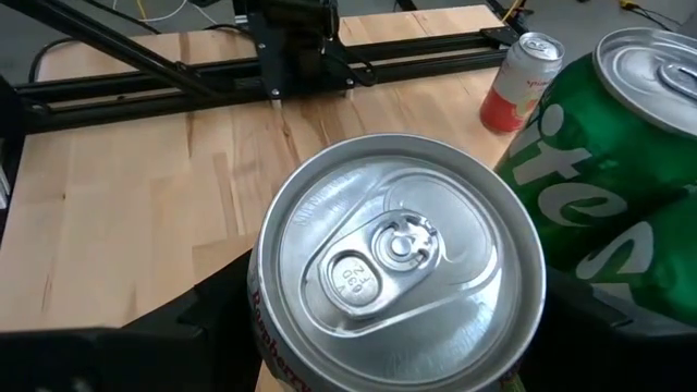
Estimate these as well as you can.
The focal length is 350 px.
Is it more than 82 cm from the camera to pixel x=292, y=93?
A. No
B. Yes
A
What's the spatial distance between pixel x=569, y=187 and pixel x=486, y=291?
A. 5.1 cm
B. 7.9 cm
B
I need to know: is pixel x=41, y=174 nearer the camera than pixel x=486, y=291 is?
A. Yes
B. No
B
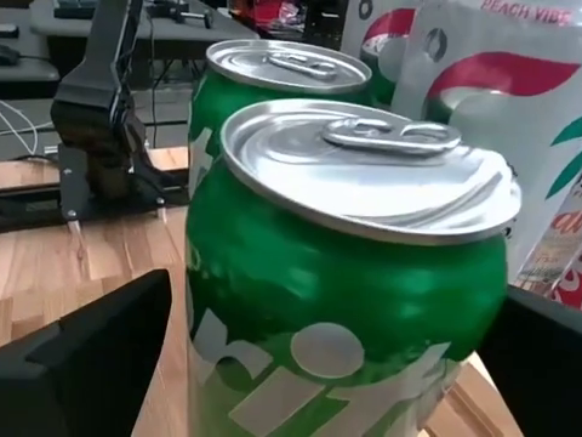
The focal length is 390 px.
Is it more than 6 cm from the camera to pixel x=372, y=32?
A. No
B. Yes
B
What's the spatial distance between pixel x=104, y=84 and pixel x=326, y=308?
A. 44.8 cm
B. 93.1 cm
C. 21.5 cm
A
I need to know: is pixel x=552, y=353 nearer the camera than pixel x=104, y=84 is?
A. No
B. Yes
B
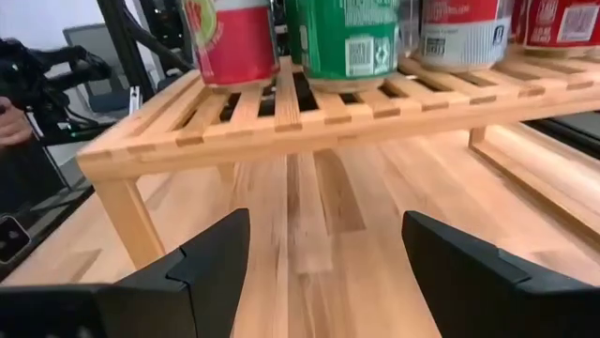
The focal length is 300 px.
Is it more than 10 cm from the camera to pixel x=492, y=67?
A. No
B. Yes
B
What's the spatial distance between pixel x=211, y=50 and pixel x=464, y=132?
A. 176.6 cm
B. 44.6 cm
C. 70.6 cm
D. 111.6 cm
B
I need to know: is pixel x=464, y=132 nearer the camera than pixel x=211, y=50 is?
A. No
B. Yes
A
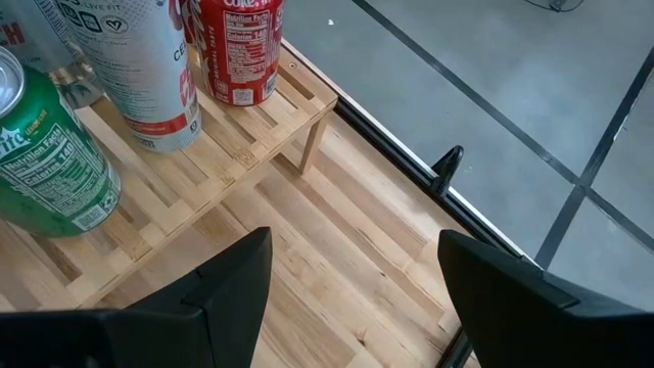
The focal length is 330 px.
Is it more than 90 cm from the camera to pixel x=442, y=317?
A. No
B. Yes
A
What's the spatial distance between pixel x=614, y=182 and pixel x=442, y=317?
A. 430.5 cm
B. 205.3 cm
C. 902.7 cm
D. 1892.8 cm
B
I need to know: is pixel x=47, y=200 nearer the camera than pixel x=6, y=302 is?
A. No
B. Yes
B
